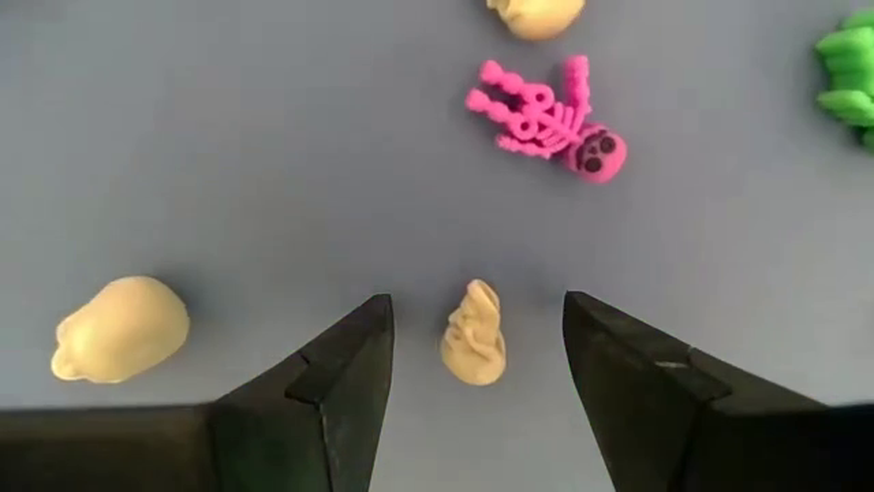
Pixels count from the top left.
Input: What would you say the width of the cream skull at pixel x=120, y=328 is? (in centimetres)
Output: 1.8 centimetres
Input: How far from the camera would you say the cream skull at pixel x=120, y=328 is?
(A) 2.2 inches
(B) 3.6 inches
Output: (B) 3.6 inches
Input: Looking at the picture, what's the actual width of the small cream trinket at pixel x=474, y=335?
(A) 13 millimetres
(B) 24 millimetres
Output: (A) 13 millimetres
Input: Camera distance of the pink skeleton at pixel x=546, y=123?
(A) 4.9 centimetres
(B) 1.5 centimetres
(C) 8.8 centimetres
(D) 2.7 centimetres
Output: (C) 8.8 centimetres
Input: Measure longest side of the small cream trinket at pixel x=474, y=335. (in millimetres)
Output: 25 millimetres
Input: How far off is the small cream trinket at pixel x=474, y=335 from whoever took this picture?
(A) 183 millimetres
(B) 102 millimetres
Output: (B) 102 millimetres
